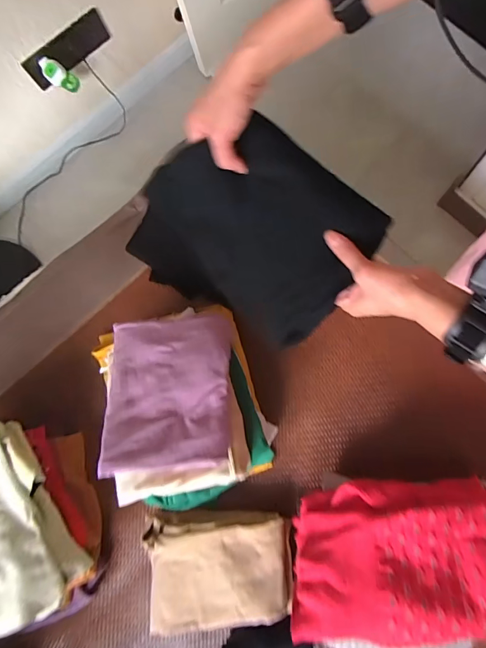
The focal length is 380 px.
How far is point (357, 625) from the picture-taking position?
0.450 metres

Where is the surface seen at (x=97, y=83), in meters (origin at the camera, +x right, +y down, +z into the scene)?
(-0.406, -0.703, 1.163)

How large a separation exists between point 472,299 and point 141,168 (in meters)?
1.309

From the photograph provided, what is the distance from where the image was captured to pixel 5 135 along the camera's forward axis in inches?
45.14

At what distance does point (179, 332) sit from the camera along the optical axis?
570 mm

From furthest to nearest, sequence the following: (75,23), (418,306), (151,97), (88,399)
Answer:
(151,97), (75,23), (88,399), (418,306)

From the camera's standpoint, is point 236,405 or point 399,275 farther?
point 236,405

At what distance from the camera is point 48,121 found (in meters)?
1.173

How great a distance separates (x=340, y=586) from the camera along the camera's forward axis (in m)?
0.461

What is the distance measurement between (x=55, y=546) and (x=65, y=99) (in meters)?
1.127

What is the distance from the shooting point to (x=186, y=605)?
0.567 meters

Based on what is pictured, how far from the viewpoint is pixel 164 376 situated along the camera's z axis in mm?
538

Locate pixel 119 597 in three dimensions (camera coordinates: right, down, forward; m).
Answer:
(-0.180, 0.420, 0.634)

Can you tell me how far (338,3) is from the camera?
291 mm

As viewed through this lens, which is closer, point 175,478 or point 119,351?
point 175,478

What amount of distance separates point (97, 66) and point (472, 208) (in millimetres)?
1159

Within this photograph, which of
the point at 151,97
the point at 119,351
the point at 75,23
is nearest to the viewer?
the point at 119,351

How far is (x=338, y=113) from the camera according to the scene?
104.9cm

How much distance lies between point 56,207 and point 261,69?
3.849ft

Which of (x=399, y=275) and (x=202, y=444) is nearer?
(x=399, y=275)

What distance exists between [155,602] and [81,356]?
0.384m

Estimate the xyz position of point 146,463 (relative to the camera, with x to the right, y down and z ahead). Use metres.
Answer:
(-0.110, 0.167, 0.489)

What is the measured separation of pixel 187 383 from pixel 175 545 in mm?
242
